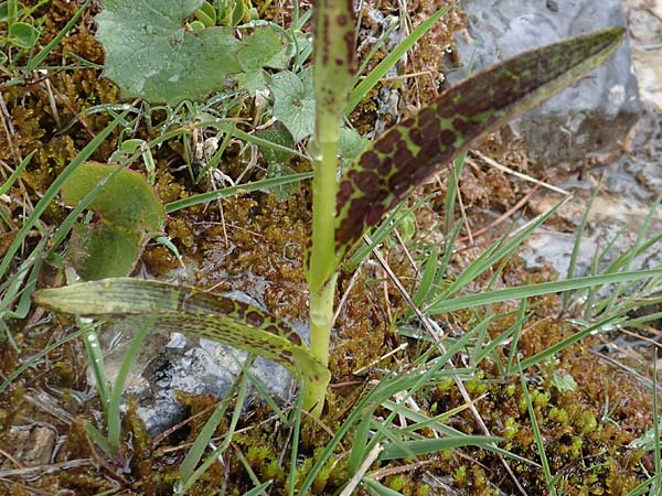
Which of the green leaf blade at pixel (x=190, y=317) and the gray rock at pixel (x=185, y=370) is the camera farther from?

gray rock

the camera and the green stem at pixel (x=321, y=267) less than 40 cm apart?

yep

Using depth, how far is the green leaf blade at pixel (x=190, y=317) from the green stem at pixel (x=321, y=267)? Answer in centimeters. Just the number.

3.2

